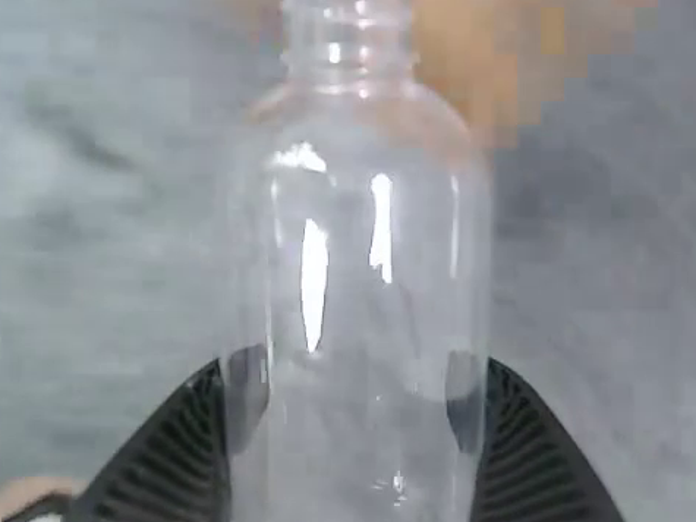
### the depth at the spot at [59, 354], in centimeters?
Around 22.9 centimeters.

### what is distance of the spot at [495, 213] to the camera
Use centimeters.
22.4 centimeters, roughly.

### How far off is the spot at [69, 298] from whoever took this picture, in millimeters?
It's roughly 225 millimeters from the lens.

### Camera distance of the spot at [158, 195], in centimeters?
Close to 21.9 centimeters.

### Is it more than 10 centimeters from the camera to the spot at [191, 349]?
yes

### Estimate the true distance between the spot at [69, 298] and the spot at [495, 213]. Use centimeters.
My estimate is 14.5 centimeters.

